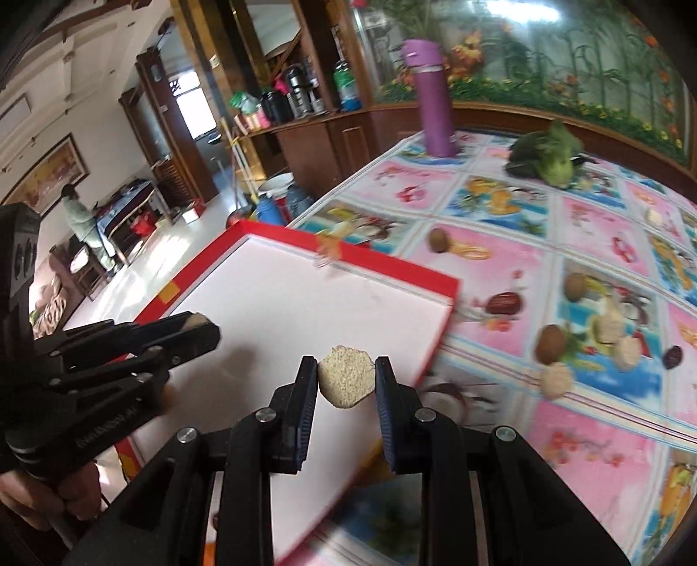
What's the length of the vector from pixel <164, 203> to the similar tan fruit seen at <346, 381>, in inches? Return JSON.
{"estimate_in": 154.4}
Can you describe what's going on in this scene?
A black gripper holds a small pale, round piece above a white tray with a red rim, with another gripper reaching in from the left. The table has a colourful patterned cover, with nuts, dried fruit, a leafy green vegetable and a bottle on it. Behind it is a home interior where a person can be seen in the distance.
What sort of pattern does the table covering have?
Colourful squares with fruit pictures
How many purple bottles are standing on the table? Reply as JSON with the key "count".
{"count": 1}
how much deeper in the frame is pixel <282, 67> than the similar tan fruit seen at <346, 381>
I need it in inches. Return JSON.
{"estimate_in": 49.4}
